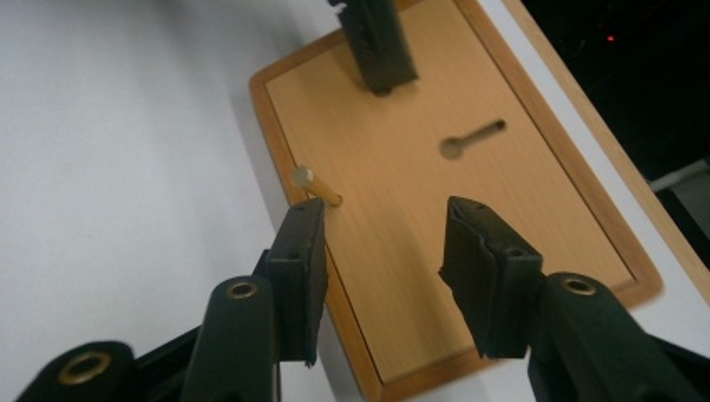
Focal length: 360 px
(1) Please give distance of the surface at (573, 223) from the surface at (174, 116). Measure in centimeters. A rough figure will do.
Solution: About 19 centimetres, straight-line.
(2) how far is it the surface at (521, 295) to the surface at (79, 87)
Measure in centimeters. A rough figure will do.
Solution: Roughly 20 centimetres in a straight line.
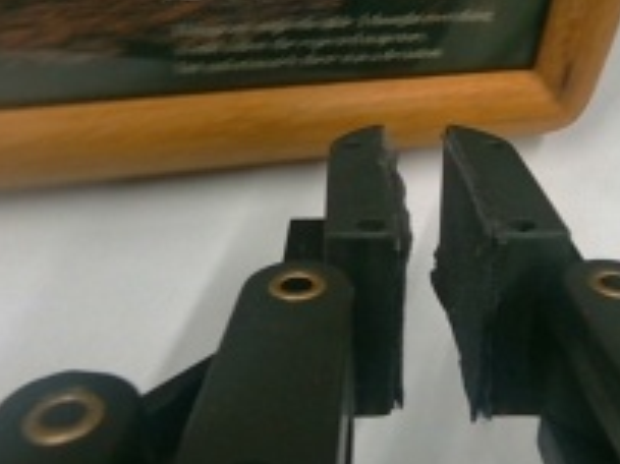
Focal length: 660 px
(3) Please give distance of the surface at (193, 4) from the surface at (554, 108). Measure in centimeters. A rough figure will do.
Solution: About 7 centimetres, straight-line.
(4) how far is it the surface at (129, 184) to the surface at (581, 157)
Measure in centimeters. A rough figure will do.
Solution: Roughly 10 centimetres in a straight line.
